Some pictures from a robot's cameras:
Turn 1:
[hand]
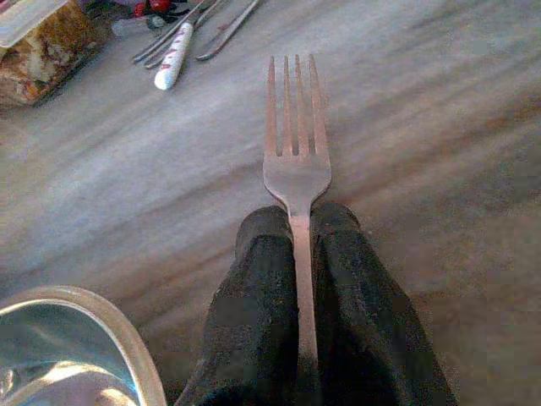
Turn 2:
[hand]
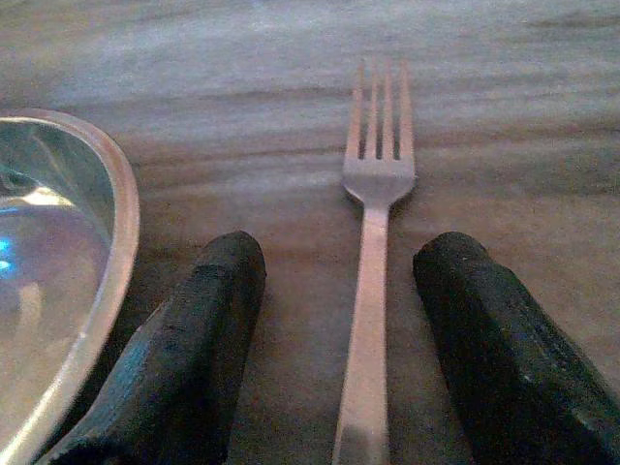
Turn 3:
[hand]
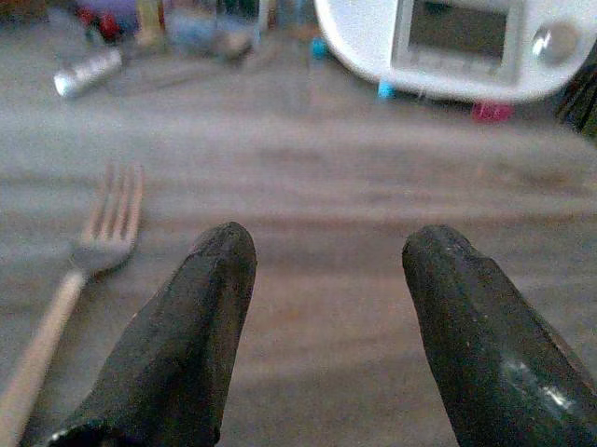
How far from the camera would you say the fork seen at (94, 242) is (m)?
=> The fork seen at (94, 242) sits about 0.161 m away.
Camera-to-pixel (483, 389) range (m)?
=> Looks like 0.062 m.
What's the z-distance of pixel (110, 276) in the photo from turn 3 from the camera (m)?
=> Roughly 0.150 m from the viewpoint.
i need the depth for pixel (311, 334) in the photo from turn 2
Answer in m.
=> Its depth is about 0.092 m.
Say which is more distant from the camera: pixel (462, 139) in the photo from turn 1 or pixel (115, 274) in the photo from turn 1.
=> It's pixel (115, 274) in the photo from turn 1.
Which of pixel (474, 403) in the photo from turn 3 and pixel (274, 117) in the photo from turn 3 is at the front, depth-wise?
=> That would be pixel (474, 403) in the photo from turn 3.
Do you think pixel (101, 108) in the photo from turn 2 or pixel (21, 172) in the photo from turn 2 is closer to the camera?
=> The closer one is pixel (21, 172) in the photo from turn 2.
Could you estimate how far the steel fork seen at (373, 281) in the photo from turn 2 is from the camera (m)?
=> Roughly 0.095 m.
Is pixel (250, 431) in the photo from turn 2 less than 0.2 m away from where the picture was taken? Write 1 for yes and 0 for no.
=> 1
